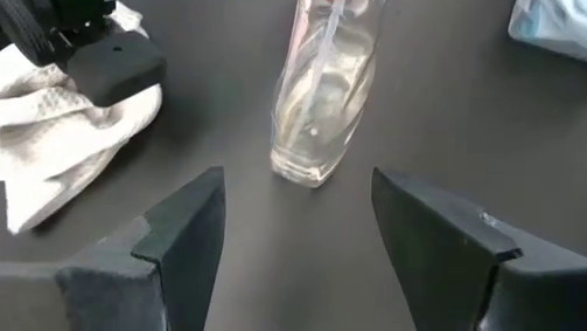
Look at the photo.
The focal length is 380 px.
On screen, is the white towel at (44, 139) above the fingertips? Yes.
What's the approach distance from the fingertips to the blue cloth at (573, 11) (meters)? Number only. 0.232
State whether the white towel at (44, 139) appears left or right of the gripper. left
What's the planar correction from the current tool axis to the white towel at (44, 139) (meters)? left: 0.191, down: 0.062
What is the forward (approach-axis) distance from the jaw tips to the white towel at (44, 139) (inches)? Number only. 7.4
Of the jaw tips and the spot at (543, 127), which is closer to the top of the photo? The spot at (543, 127).
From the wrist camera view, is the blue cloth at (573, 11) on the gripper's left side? No.
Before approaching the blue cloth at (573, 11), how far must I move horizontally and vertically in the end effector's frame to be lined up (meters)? right: 0.248, up: 0.037
